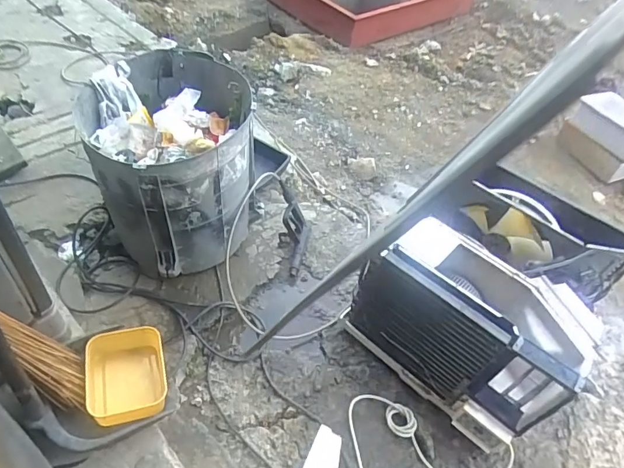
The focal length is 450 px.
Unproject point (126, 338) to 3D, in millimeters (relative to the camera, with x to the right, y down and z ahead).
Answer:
(-432, 243, 1010)

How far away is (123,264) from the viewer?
1428 millimetres

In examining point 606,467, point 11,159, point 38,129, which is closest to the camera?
point 606,467

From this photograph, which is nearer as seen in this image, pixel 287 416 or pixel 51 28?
pixel 287 416

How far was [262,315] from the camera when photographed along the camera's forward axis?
54.50 inches

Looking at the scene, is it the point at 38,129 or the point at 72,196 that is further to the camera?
the point at 38,129

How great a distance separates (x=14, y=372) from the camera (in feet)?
2.404

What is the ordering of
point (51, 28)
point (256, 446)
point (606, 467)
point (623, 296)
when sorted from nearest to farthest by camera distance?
point (256, 446), point (606, 467), point (623, 296), point (51, 28)

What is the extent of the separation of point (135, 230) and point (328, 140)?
1.370m

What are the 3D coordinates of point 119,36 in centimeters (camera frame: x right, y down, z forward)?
(-101.8, -104.5, 229.1)

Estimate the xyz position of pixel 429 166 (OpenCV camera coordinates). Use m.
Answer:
(0.598, -0.347, 2.378)

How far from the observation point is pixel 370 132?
2.505 m

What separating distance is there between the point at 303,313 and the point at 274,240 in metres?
0.285

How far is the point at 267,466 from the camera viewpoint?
1075 millimetres

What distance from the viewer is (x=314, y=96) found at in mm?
2644

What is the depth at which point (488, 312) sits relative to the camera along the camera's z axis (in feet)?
3.513

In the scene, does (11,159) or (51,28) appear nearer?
(11,159)

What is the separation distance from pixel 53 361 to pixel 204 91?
874 mm

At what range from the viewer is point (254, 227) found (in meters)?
1.589

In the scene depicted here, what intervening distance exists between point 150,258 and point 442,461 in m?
0.978

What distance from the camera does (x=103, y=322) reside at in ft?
4.107

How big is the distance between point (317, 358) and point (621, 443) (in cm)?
82.8

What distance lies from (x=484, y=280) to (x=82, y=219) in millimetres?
1274
